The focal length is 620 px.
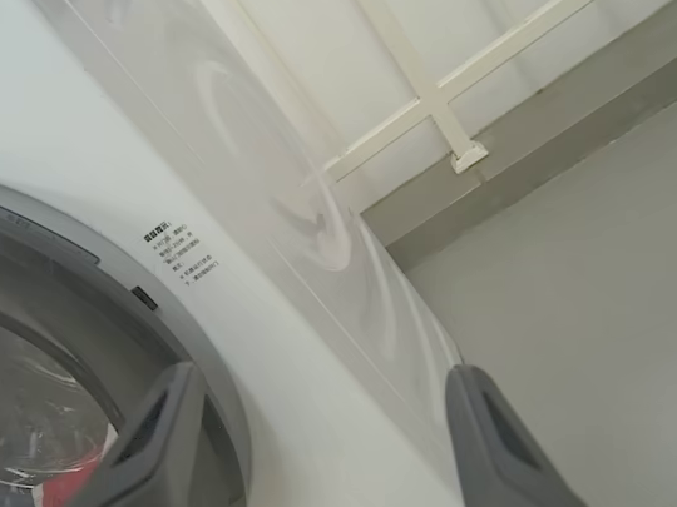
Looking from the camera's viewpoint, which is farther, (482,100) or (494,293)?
(482,100)

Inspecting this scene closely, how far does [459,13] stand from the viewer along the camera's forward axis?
139.6 centimetres

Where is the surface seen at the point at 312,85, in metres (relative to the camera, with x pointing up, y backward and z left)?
(0.371, -1.429, 0.067)

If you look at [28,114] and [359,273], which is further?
[359,273]

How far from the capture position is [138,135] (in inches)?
15.38

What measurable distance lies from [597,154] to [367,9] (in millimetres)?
528

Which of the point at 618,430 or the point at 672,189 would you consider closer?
the point at 618,430

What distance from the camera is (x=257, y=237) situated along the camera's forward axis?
1.509ft

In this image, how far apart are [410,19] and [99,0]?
3.407 ft

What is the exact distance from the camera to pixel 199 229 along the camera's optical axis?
1.359 ft

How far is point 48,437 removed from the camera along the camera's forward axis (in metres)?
0.591

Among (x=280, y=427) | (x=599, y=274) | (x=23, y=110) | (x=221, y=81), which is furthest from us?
(x=599, y=274)

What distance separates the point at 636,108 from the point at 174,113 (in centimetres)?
102.6

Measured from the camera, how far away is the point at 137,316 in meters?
0.393

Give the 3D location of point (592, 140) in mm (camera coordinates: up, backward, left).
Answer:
(213, -1246, -480)

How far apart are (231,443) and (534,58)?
1.272 m

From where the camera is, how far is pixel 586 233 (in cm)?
106.1

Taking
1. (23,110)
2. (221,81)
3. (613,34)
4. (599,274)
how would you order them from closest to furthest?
(23,110)
(221,81)
(599,274)
(613,34)

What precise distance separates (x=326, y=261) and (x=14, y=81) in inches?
11.80

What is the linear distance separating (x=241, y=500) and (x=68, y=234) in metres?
0.230

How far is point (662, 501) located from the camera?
600 millimetres

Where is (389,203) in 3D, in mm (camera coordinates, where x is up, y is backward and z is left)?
(115, -1482, -109)

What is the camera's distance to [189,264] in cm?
42.4
